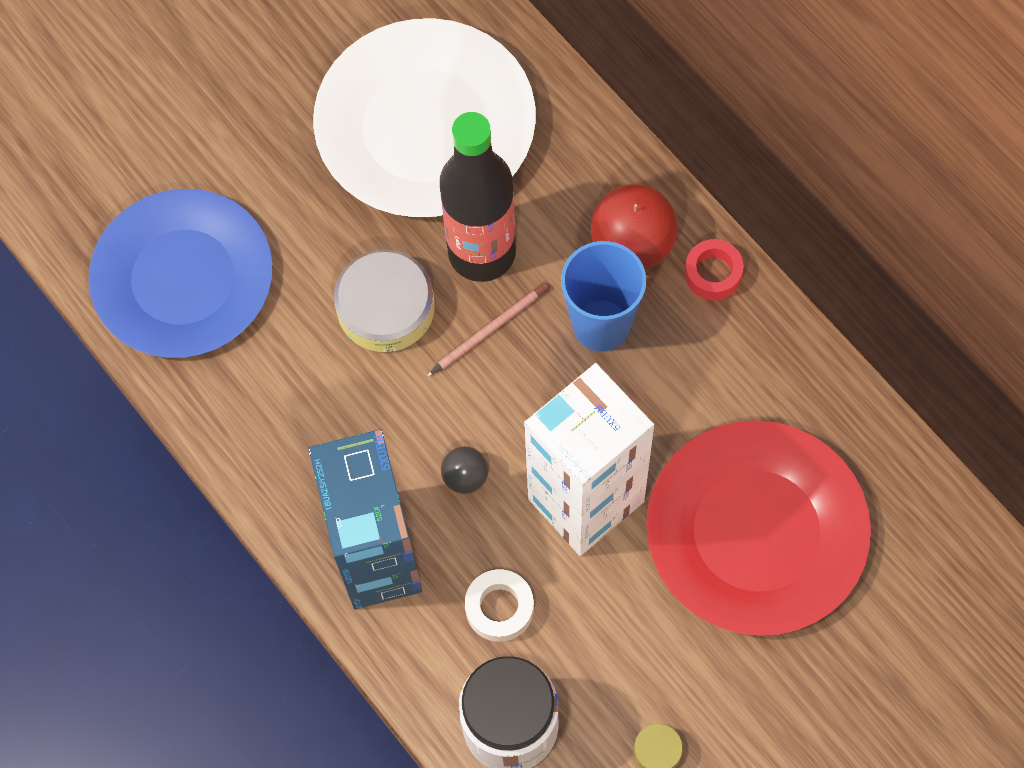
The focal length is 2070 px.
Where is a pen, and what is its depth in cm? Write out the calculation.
Pixel: (490, 328)
Edges: (428, 375), (548, 285)
Size in the image = sqrt((548 - 428)^2 + (375 - 285)^2) = 150 px
True size ≈ 13.2 cm
Depth = focal length * true size / size in the image = 2070 * 13.2 / 150 = 182.2 cm
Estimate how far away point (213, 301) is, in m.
1.807
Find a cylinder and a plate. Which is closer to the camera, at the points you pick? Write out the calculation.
Cylinder: pixel (658, 747), depth ≈ 164.6 cm
Plate: pixel (180, 273), depth ≈ 181.7 cm
Compare the depths: 164.6 < 181.7
Closer to the camera: cylinder
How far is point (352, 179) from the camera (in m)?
1.830
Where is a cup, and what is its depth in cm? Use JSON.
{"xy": [603, 292], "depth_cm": 178.7}
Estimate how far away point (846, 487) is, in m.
1.725
